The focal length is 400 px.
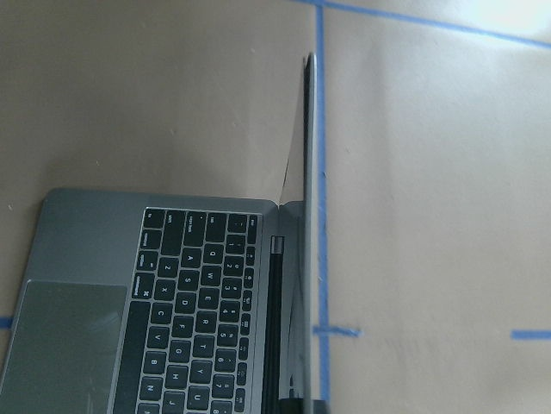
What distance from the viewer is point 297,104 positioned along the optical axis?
1.481 feet

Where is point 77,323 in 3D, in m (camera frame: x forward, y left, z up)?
(0.337, 0.167, -0.096)

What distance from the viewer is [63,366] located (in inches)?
12.83

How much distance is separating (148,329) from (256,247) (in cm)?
11.9

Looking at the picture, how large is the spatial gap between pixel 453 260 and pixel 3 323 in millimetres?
430

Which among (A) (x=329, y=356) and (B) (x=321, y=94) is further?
(B) (x=321, y=94)

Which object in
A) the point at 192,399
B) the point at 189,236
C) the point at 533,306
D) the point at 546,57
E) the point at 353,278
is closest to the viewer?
the point at 192,399

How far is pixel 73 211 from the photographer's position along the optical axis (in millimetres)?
365

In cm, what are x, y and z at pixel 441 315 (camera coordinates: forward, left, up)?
(40.9, -16.9, -10.8)

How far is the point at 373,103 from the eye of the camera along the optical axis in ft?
1.55

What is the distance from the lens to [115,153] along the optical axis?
1.284ft

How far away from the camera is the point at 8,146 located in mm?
372

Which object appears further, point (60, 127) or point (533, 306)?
point (533, 306)

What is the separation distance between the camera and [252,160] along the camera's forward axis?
41.9cm

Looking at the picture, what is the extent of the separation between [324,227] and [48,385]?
0.28m

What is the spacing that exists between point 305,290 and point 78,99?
1.124ft

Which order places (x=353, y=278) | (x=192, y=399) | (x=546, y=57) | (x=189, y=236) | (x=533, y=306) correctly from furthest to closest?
(x=546, y=57)
(x=533, y=306)
(x=353, y=278)
(x=189, y=236)
(x=192, y=399)

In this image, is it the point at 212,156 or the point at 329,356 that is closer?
the point at 329,356

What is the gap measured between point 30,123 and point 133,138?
3.74 inches

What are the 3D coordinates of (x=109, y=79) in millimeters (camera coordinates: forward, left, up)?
(414, 172, 134)

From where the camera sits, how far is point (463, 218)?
0.45 meters

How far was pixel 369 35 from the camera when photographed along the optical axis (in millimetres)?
506

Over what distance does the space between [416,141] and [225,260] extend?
26.5 cm
